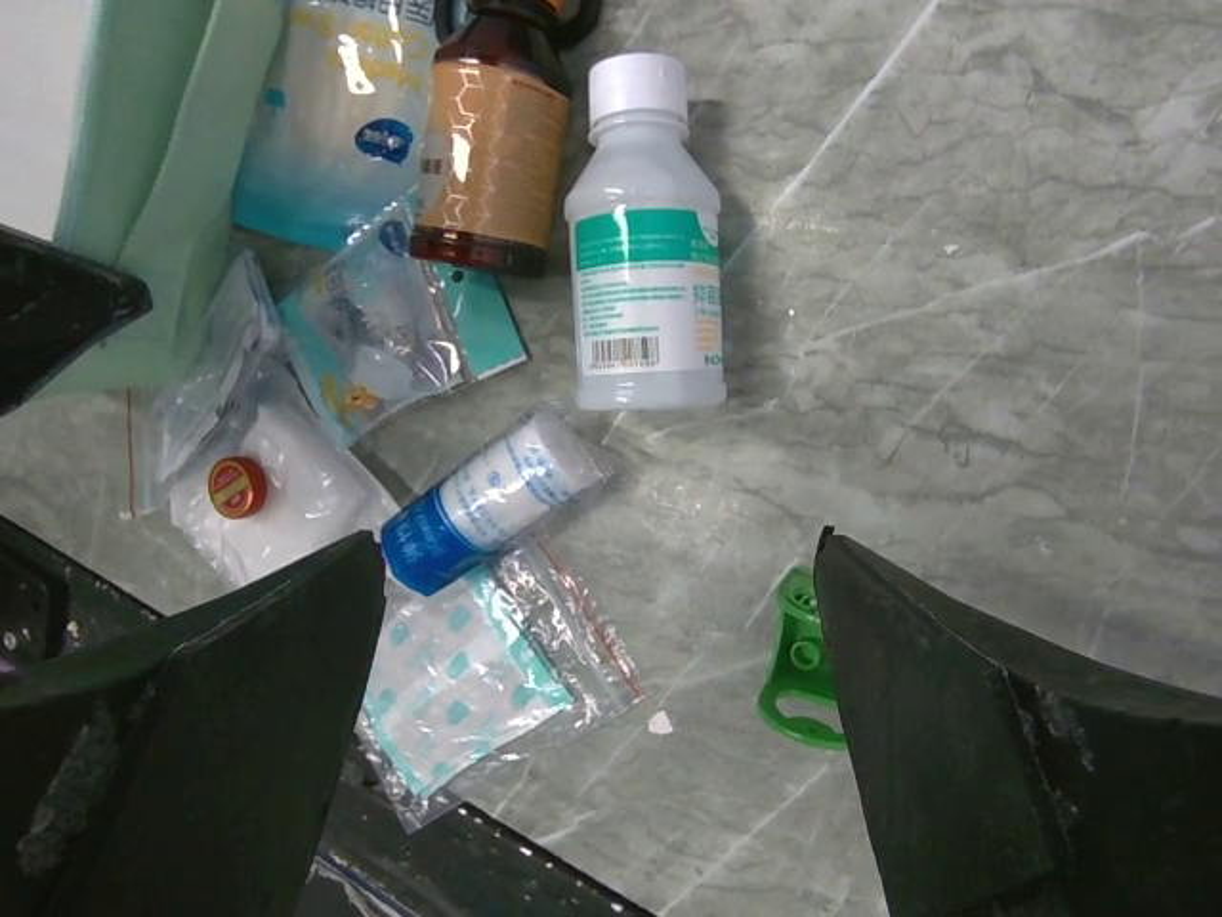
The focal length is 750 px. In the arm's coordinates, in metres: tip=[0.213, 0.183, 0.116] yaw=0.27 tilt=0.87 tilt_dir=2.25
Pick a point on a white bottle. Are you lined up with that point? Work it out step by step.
White bottle: pixel (642, 209)
Where the gripper would land if lowered vertically: (752, 483)
Error right in the image: about -0.018 m
Error up in the image: about 0.080 m
Image right, in the arm's axes = (cos(yaw), sin(yaw)) = (cos(0.27), sin(0.27)) = (0.964, 0.267)
Image up, in the arm's axes = (-sin(yaw), cos(yaw)) = (-0.267, 0.964)
Move = error right * image right + error up * image up = -0.018 * (0.964, 0.267) + 0.080 * (-0.267, 0.964) = (-0.039, 0.072) m
Goal = tip + move = (0.213, 0.183) + (-0.039, 0.072) = (0.174, 0.255) m
Distance to move = sqrt((-0.039)^2 + 0.072^2) = 0.082 m
Lined up (within 0.02 m)? 0.082 >= 0.02, so no
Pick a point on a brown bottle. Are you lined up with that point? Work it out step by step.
Brown bottle: pixel (503, 86)
Where the gripper would land if lowered vertically: (752, 483)
Error right in the image: about -0.064 m
Error up in the image: about 0.120 m
Image right, in the arm's axes = (cos(yaw), sin(yaw)) = (cos(0.27), sin(0.27)) = (0.964, 0.267)
Image up, in the arm's axes = (-sin(yaw), cos(yaw)) = (-0.267, 0.964)
Move = error right * image right + error up * image up = -0.064 * (0.964, 0.267) + 0.120 * (-0.267, 0.964) = (-0.094, 0.099) m
Goal = tip + move = (0.213, 0.183) + (-0.094, 0.099) = (0.119, 0.282) m
Distance to move = sqrt((-0.094)^2 + 0.099^2) = 0.137 m
Lined up (within 0.02 m)? 0.137 >= 0.02, so no
